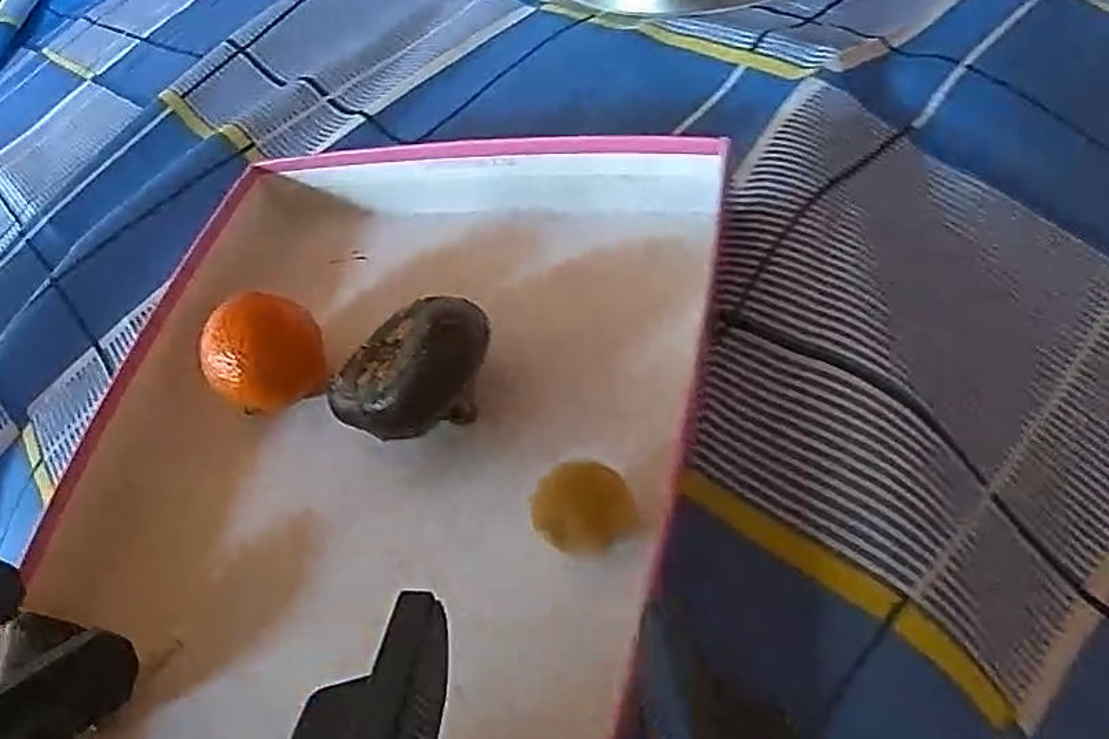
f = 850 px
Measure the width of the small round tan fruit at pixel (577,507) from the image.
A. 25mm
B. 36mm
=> A.
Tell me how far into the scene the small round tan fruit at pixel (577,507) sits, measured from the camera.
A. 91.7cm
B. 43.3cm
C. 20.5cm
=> C.
